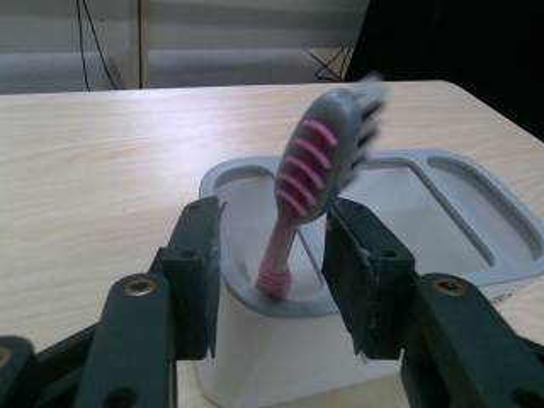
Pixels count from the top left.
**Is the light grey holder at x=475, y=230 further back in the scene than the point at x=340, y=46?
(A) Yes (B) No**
(B) No

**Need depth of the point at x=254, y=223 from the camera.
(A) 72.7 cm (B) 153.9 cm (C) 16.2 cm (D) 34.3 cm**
(C) 16.2 cm

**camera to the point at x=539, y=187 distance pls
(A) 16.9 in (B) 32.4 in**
(A) 16.9 in

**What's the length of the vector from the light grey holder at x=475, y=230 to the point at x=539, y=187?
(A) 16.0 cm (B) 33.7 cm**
(B) 33.7 cm

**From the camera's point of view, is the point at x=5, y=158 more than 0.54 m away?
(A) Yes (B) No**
(B) No

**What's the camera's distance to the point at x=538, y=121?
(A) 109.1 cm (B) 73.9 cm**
(A) 109.1 cm

